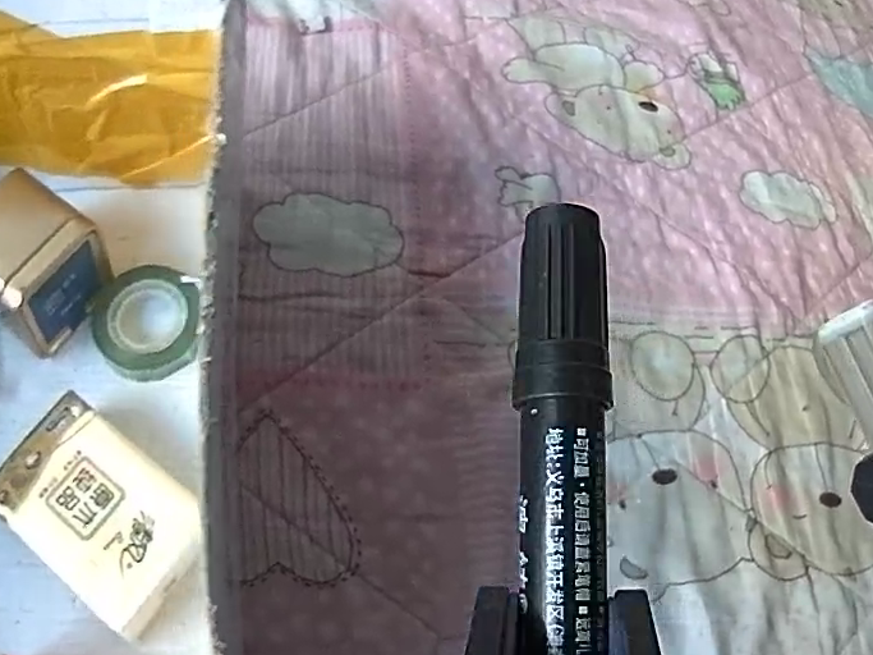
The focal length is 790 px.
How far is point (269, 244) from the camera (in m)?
0.321
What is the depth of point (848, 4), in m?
0.579
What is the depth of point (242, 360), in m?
0.296
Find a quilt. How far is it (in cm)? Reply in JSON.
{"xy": [437, 72], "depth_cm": 38.6}
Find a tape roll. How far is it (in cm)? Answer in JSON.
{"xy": [143, 321], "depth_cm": 28.0}
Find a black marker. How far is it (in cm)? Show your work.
Position in the image: (559, 404)
Edges: (519, 610), (609, 610)
Size in the image = 609 - 519 = 90 px
Real size ~ 1.3 cm
Depth = focal length * real size / size in the image = 790 * 1.3 / 90 = 11.4 cm
